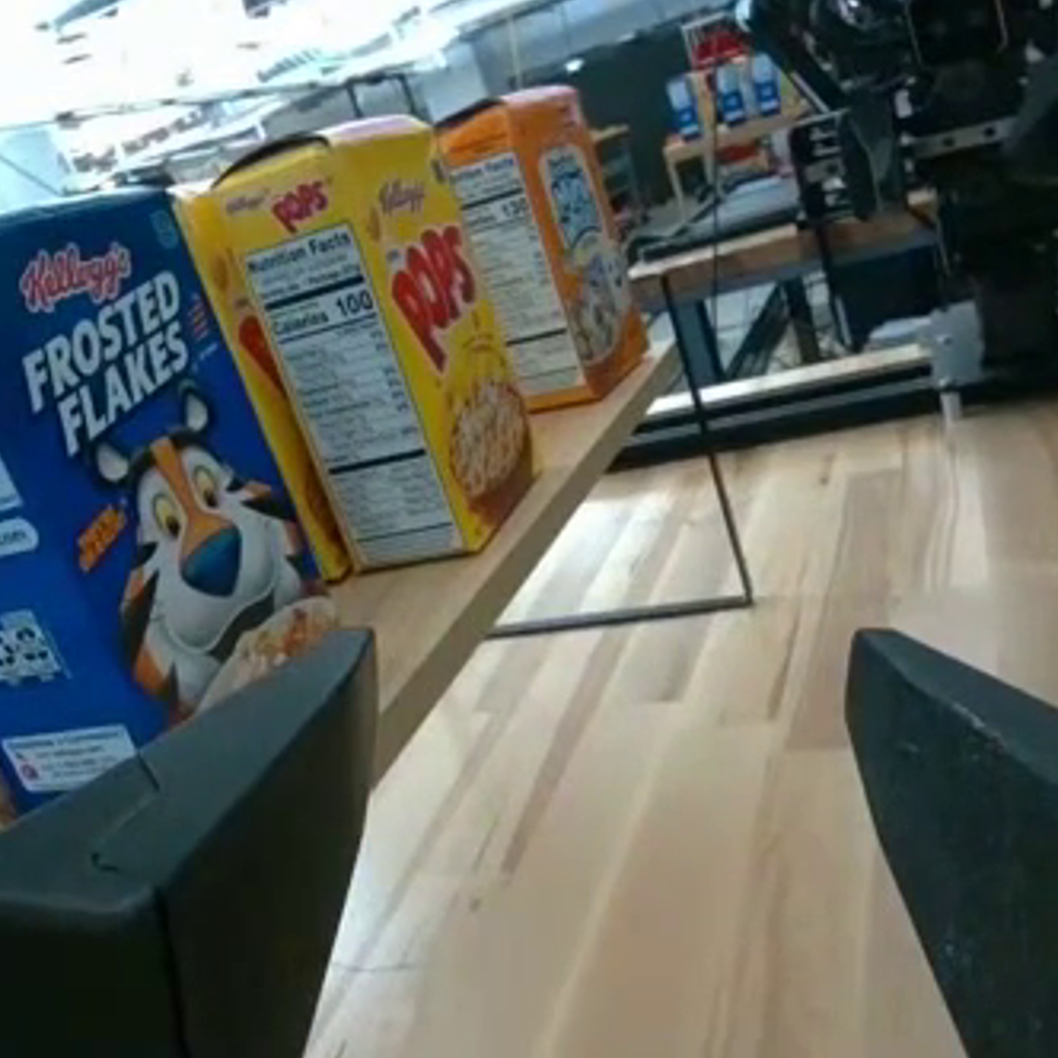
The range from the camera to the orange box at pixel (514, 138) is 39.8 cm.
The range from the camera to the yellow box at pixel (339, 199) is 27.1 cm.
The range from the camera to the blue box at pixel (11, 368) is 17.6 cm.
